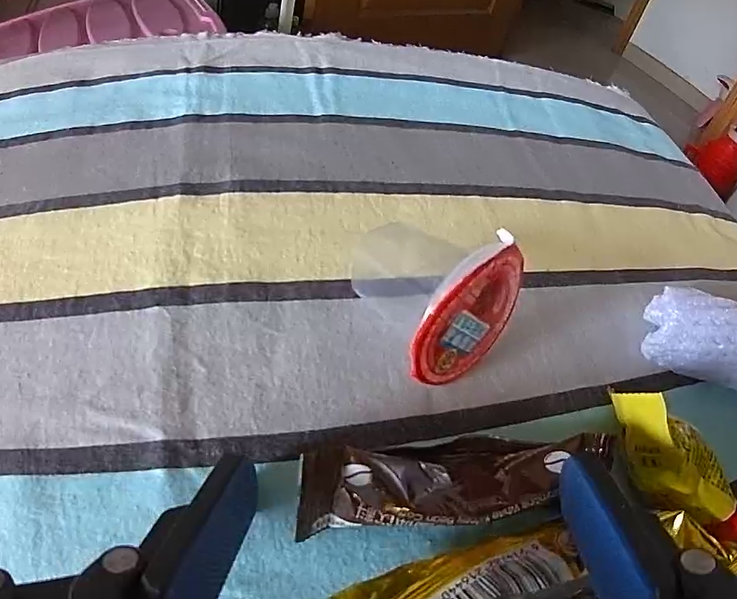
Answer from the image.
**Question:** Please compare the surface at column 665, row 467 and the table located at column 88, row 273 and say which is nearer to the camera. Tell me briefly.
**Answer:** The surface at column 665, row 467 is nearer.

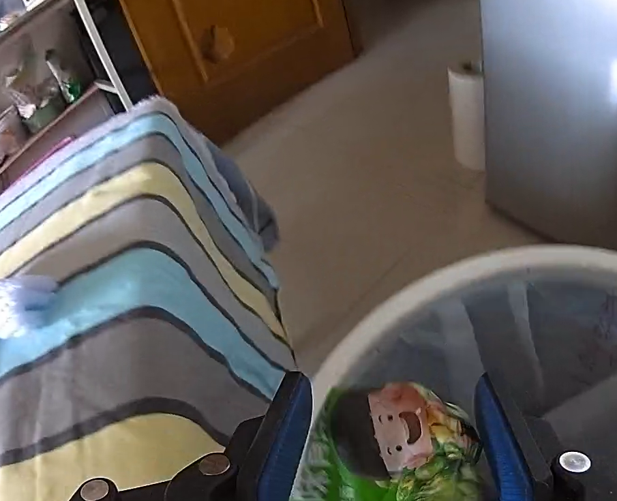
**Question:** Please compare the green snack bag located at column 393, row 469 and the surface at column 554, row 73 and say which is nearer to the camera. Tell me briefly.
**Answer:** The green snack bag located at column 393, row 469 is nearer.

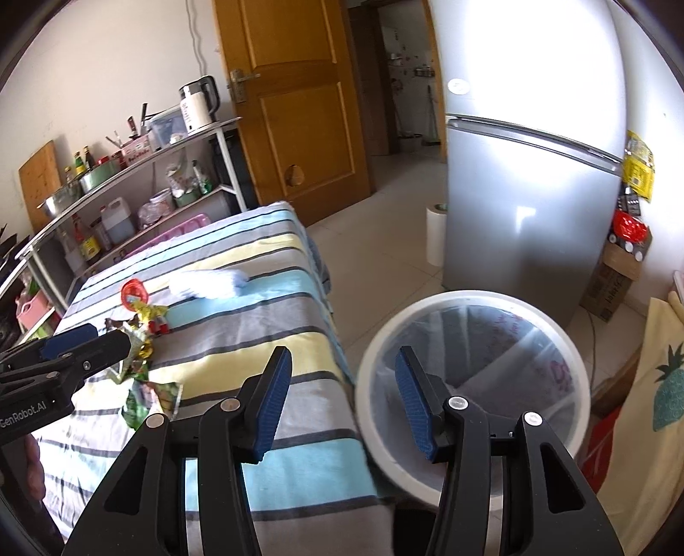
**Question:** Please compare the green snack bag located at column 149, row 398 and the surface at column 507, row 217 and say which is nearer to the camera. Tell me briefly.
**Answer:** The green snack bag located at column 149, row 398 is nearer.

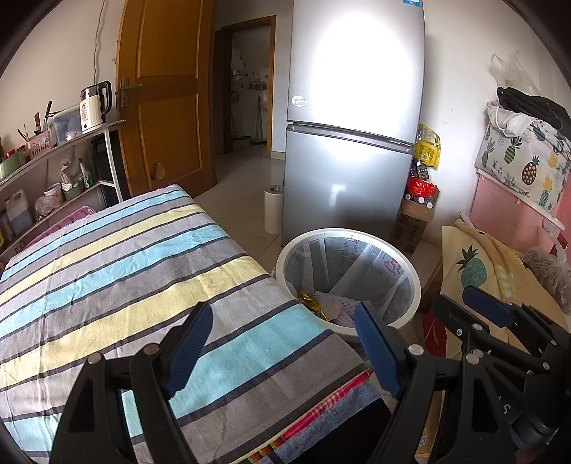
**Question:** Please compare the paper roll located at column 273, row 211 and the striped tablecloth located at column 142, row 271 and say which is nearer to the camera. Tell me briefly.
**Answer:** The striped tablecloth is nearer.

